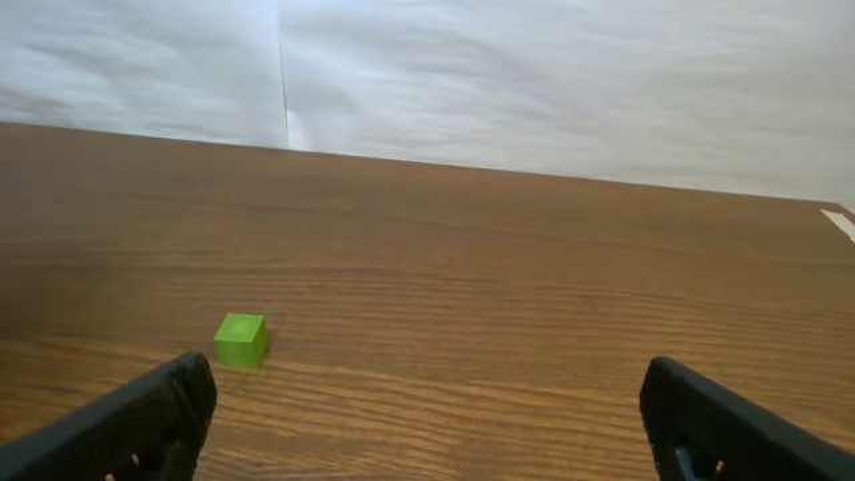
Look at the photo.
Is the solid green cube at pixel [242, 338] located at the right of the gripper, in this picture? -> no
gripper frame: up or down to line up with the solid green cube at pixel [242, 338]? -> It's down.
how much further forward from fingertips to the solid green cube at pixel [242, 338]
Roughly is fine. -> Something like 16 centimetres.
